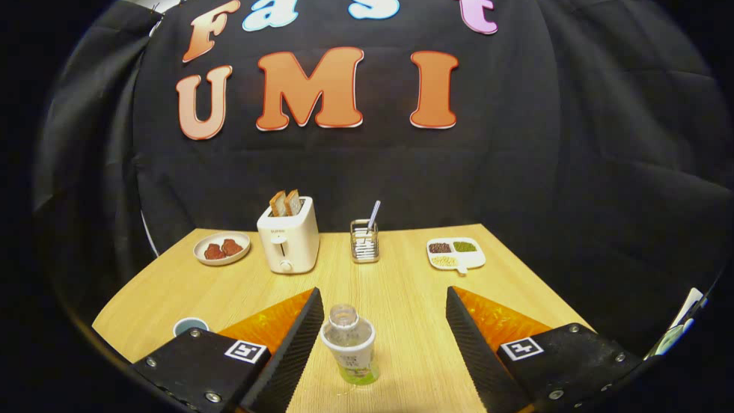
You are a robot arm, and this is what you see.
Can you tell how far the spot at pixel (468, 55) is from the camera?
=> Roughly 23.4 inches
What's the range from the camera to the wooden table @ (409, 271)?
=> Roughly 22.0 inches
Which of these is closer to the viewer: the spot at pixel (435, 253) or the spot at pixel (373, 175)?
=> The spot at pixel (435, 253)
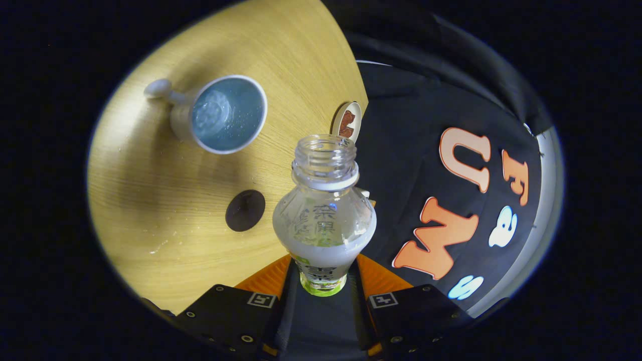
Can you tell how far the white cup @ (227, 114) is from the camera?
=> Roughly 6.7 inches
What's the range from the camera to the open plastic bottle @ (325, 216)?
=> Roughly 3.2 inches
Which of these is closer to the viewer: the spot at pixel (451, 147) or the dark round coaster @ (245, 209)?
=> The dark round coaster @ (245, 209)
